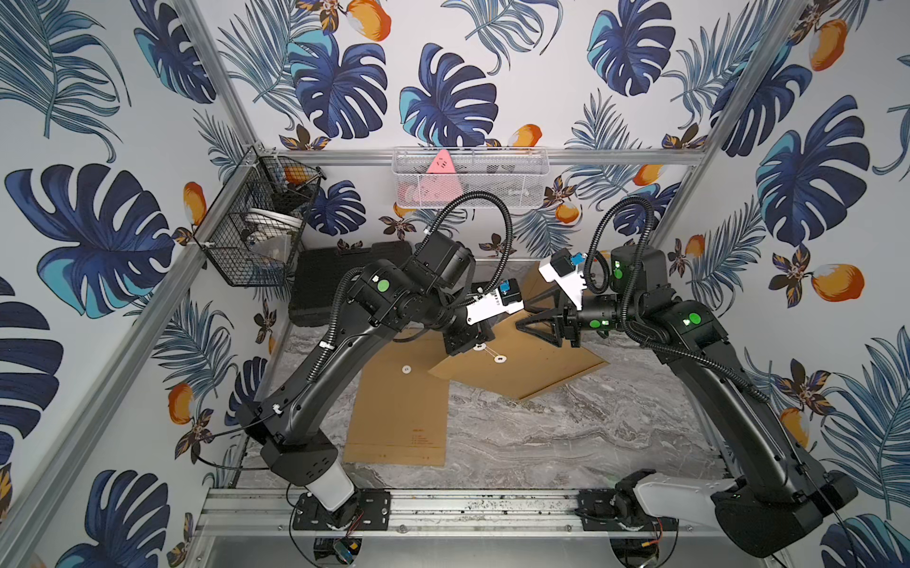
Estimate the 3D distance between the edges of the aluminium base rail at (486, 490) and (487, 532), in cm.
7.9
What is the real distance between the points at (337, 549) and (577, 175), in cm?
109.3
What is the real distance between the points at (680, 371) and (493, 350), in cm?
30.3
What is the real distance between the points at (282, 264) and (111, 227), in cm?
26.4
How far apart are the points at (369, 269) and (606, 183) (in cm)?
87.1
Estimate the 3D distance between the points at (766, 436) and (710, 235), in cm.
72.1
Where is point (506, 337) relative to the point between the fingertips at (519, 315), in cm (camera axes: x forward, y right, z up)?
1.5, -2.0, -4.1
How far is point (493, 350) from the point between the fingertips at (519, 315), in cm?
9.0
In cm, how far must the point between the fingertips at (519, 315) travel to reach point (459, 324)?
13.2
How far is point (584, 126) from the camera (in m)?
0.91
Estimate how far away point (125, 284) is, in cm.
58.1
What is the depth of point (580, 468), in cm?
82.1
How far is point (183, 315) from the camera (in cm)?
71.1
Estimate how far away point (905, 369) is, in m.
0.52
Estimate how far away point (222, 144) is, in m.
0.84
